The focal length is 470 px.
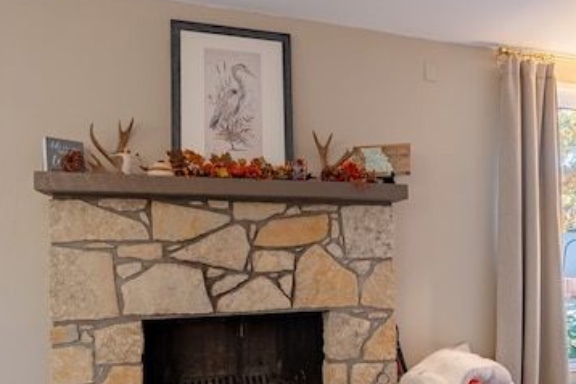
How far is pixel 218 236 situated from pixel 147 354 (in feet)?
2.22

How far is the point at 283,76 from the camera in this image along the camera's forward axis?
2.50 metres

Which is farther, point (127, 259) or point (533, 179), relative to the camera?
point (533, 179)

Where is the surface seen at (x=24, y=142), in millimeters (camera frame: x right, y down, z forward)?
(-1180, -213, 2200)

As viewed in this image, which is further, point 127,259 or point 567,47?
point 567,47

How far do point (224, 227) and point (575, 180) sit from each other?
2.47 metres

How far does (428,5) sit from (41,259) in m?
2.23

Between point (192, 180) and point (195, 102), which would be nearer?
point (192, 180)

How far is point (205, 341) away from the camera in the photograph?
2314mm

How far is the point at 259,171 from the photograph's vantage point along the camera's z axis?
6.89 feet

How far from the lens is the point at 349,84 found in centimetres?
264

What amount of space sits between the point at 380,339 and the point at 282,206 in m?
0.83

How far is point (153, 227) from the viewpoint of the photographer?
6.74 ft

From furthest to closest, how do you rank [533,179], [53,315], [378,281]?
1. [533,179]
2. [378,281]
3. [53,315]

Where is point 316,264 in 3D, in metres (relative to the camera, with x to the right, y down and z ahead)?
(0.14, 0.36, 2.22)

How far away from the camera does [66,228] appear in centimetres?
197

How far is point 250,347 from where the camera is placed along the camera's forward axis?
2363mm

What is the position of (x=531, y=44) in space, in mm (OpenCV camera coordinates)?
(1467, -876, 2826)

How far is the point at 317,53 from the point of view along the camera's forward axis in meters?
2.61

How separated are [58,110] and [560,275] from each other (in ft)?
9.35

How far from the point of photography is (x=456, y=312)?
8.75 feet

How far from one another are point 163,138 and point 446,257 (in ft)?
5.61

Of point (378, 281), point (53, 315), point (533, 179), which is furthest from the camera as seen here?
point (533, 179)
